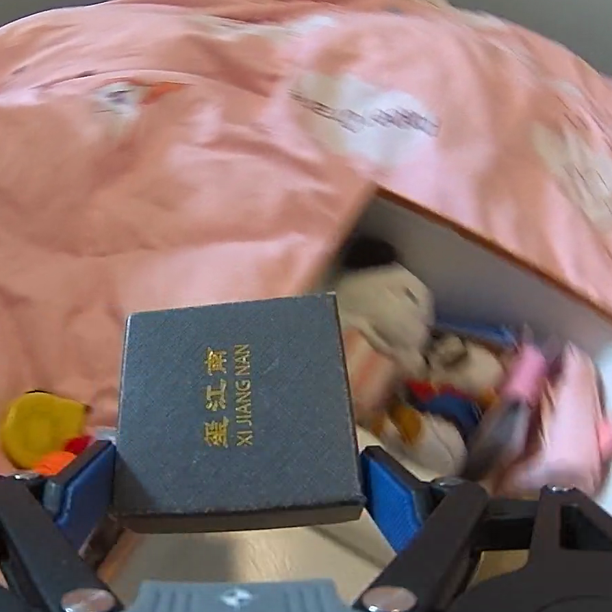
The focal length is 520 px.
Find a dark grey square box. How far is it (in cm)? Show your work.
Location: (235, 400)
Opposite edges: (118, 427), (350, 406)
Apparent size = sqrt((350 - 118)**2 + (427 - 406)**2) = 233 px
Real size ~ 6.4 cm
Distance from the camera = focal length * real size / apparent size = 520 * 6.4 / 233 = 14.3 cm
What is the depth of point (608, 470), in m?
0.233
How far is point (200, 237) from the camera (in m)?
0.410
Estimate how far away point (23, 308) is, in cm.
33.0
